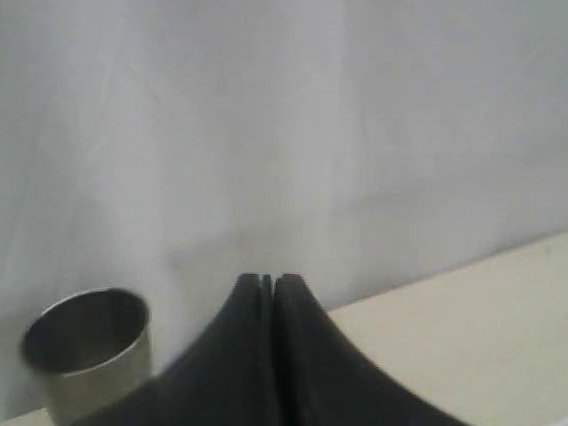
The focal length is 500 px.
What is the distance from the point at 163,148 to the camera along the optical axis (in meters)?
0.436

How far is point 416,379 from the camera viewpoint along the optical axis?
0.493 m

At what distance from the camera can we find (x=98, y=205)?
1.423ft

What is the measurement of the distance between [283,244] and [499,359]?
24.4 centimetres

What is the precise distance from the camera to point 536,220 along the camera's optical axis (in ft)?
2.240

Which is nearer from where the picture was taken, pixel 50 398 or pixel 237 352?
pixel 237 352

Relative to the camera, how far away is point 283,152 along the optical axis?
0.490 meters

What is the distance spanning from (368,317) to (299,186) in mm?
179

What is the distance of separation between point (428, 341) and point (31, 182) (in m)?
0.413

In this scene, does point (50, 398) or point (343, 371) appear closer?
point (343, 371)

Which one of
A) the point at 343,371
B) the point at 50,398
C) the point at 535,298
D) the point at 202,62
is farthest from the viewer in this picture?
the point at 535,298

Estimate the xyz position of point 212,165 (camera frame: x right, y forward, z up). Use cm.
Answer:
(-6.7, 46.4, 4.4)

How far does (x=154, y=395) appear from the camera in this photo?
0.215ft

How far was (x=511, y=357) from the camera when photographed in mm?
510

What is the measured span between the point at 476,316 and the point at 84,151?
0.440 m

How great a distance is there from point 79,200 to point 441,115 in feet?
1.257

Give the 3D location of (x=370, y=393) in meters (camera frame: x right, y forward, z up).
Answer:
(0.012, 0.068, -0.024)

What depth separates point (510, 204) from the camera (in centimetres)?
65.0

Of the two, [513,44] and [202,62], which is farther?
[513,44]

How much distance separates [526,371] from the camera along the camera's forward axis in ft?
1.615

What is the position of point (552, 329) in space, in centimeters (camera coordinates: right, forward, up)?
(28.3, 54.1, -12.2)

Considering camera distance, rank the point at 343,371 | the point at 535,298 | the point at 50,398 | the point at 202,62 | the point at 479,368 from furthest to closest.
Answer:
the point at 535,298 > the point at 479,368 > the point at 202,62 > the point at 50,398 > the point at 343,371

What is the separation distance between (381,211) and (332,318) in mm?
136
